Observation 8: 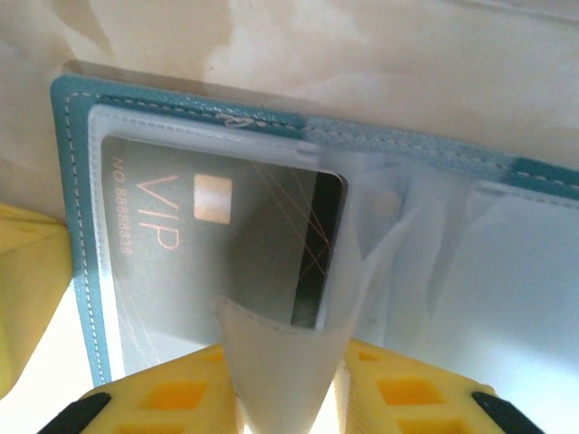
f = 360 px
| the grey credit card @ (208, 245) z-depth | 8.4 cm. |
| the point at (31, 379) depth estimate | 13.2 cm. |
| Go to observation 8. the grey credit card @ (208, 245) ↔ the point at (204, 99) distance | 3.3 cm. |
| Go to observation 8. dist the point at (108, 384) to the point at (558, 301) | 9.9 cm. |
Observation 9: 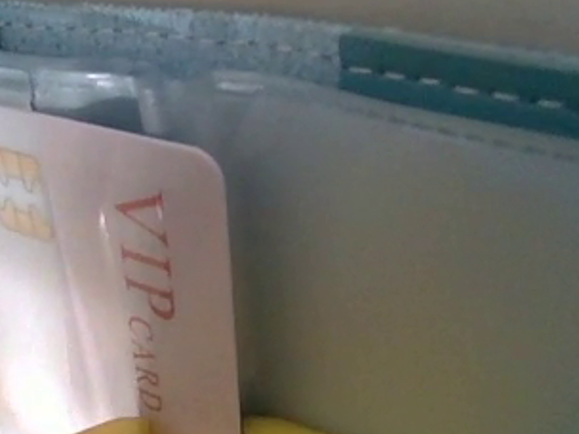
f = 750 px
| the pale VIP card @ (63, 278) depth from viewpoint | 8.7 cm. |
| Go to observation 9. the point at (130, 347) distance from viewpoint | 8.7 cm. |
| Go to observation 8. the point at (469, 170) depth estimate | 7.3 cm. |
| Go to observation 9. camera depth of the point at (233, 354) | 8.0 cm. |
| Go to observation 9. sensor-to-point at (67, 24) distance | 7.7 cm. |
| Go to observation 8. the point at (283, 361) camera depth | 9.0 cm. |
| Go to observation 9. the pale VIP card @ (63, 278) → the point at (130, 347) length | 1.1 cm. |
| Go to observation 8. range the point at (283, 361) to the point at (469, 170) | 6.2 cm. |
